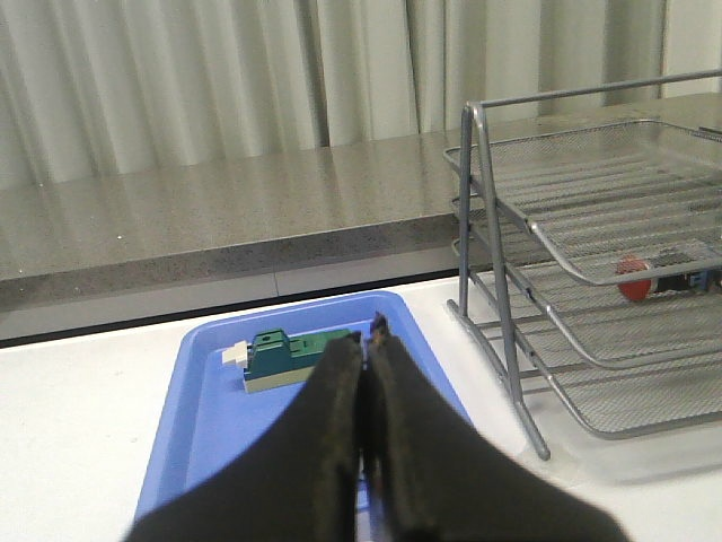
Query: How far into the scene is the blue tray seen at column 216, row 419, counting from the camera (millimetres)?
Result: Approximately 534 mm.
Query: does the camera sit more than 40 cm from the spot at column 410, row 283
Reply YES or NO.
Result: YES.
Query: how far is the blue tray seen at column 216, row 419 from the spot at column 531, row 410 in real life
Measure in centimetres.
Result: Approximately 29.5 cm.
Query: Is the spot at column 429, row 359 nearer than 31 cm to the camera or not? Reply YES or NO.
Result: NO.
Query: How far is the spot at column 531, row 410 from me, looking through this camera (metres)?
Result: Approximately 0.498 m.
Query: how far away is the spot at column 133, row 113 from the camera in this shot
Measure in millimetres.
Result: Approximately 1209 mm.
